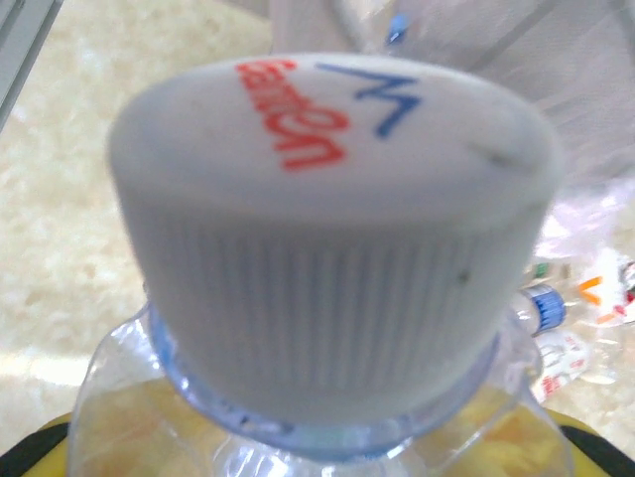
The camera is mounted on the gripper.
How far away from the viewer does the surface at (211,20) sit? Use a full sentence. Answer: The distance from the camera to the surface at (211,20) comes out to 481 millimeters.
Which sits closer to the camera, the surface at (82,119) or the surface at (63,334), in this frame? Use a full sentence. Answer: Of the surface at (82,119) and the surface at (63,334), nearest the camera position is the surface at (63,334).
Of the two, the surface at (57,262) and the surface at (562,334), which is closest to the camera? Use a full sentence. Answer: Looking at the surface at (57,262) and the surface at (562,334), the camera sits closer to the surface at (57,262).
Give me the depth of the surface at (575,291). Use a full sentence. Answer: Looking through the camera, the surface at (575,291) is about 548 millimeters away.
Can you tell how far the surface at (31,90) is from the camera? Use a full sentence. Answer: The surface at (31,90) is at a depth of 380 millimeters.
